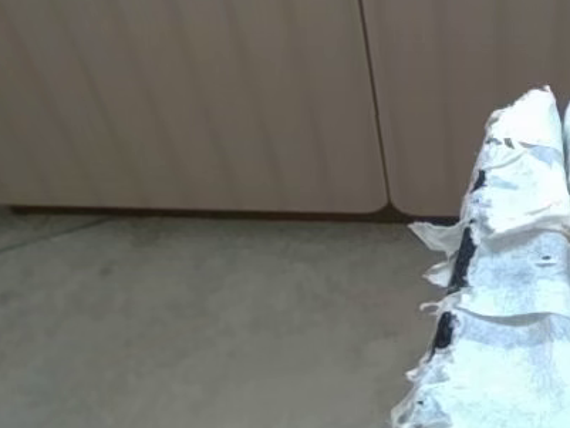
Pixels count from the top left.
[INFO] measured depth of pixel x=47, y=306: 97.2 cm
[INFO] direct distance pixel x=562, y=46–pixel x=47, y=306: 56.4 cm
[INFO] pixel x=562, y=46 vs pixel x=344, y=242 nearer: Pixel x=562, y=46
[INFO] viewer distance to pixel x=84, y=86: 84.0 cm
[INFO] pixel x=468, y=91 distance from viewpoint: 75.4 cm
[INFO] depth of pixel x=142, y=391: 88.9 cm
